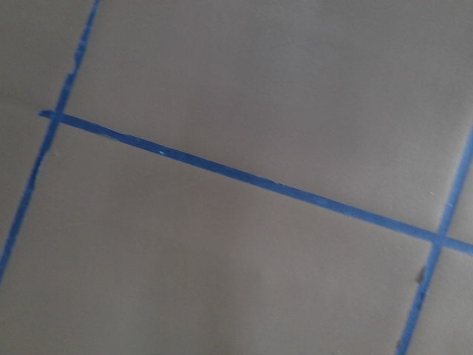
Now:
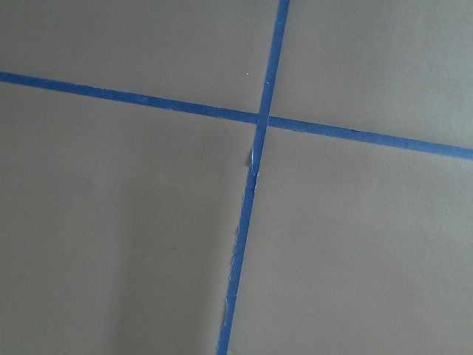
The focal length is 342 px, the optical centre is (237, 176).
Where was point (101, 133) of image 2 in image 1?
[276, 228]
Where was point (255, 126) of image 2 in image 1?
[431, 244]
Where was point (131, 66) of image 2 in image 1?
[315, 166]
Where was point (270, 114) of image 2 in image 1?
[448, 235]
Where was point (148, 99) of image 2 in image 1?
[329, 202]
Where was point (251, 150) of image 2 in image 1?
[424, 267]
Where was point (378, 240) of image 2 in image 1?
out of view
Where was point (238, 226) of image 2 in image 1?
[400, 340]
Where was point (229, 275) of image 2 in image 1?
out of view
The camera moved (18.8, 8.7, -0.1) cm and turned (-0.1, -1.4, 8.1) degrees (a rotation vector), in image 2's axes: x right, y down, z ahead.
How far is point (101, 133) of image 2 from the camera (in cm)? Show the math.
Same point in image 1: (276, 228)
Lens distortion: small
Without the rotation = (276, 228) rotated by (0.1, 1.4, -8.1) degrees = (291, 221)
Shift in x = 291 − 101 = 190 px
Pixels from centre = 291 − 237 = 54 px
Depth = (focal length × move right − pixels from centre × move ahead) / shift = (342 × 18.8 − 54 × (-0.1)) / 190 = (6429.6 − (-5.4)) / 190 = 6435 / 190 = 33.9 cm
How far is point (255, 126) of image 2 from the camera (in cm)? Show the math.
Same point in image 1: (431, 244)
Lens distortion: small
Without the rotation = (431, 244) rotated by (0.1, 1.4, -8.1) degrees = (450, 215)
Shift in x = 450 − 255 = 195 px
Pixels from centre = 450 − 237 = 213 px
Depth = (focal length × move right − pixels from centre × move ahead) / shift = (342 × 18.8 − 213 × (-0.1)) / 195 = (6429.6 − (-21.3)) / 195 = 6450.9 / 195 = 33.1 cm
